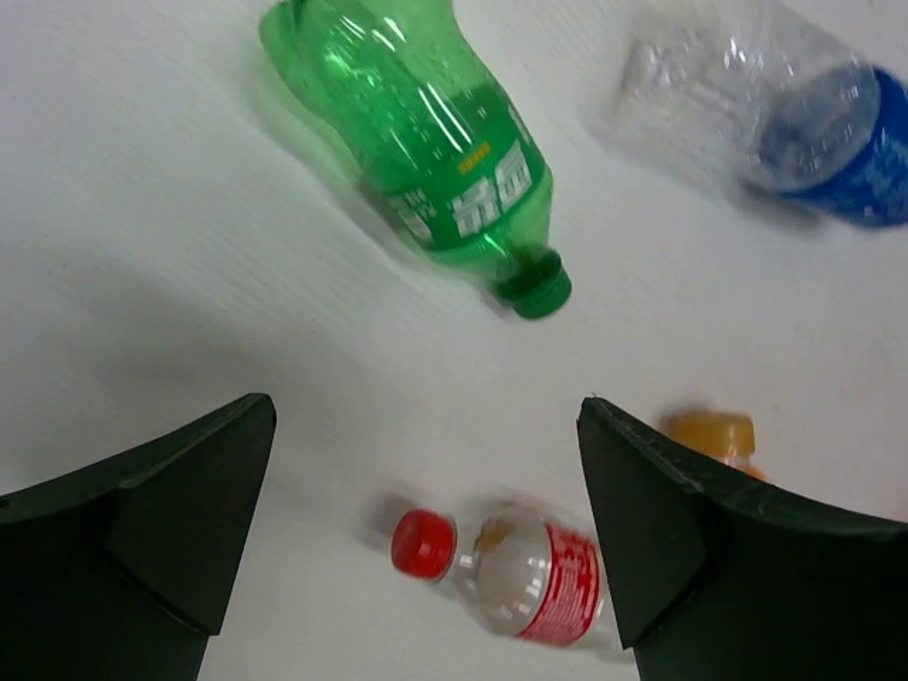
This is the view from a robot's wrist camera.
The side of the gripper that the orange bottle at (720,436) is on is the right.
The TCP must translate sideways to align with the green bottle at (389,71), by 1.2 cm left.
Along the tool axis, the orange bottle at (720,436) sits beyond the tool tip by 7.0 cm.
Measured along the approach axis, the fingertips are short of the green bottle at (389,71) by 9.7 cm.
